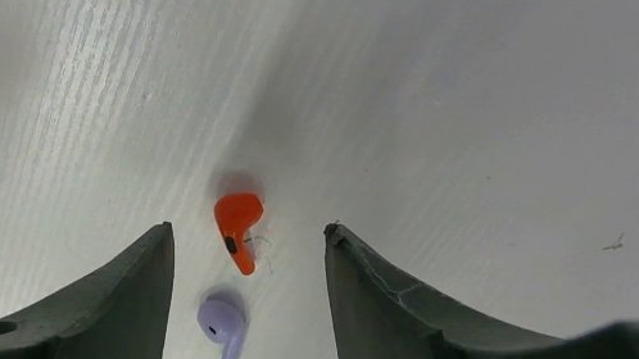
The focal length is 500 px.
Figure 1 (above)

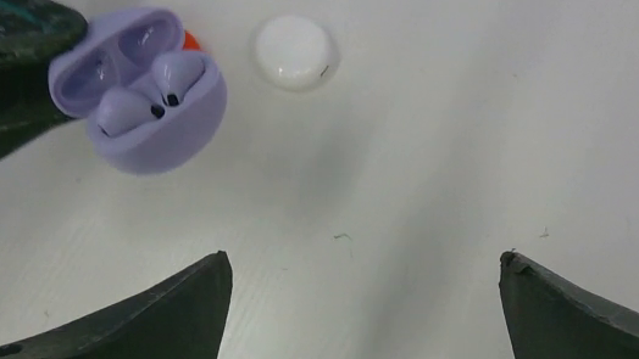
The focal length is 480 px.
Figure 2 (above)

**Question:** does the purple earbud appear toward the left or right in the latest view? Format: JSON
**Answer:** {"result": "left"}

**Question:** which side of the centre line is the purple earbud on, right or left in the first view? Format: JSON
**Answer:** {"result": "left"}

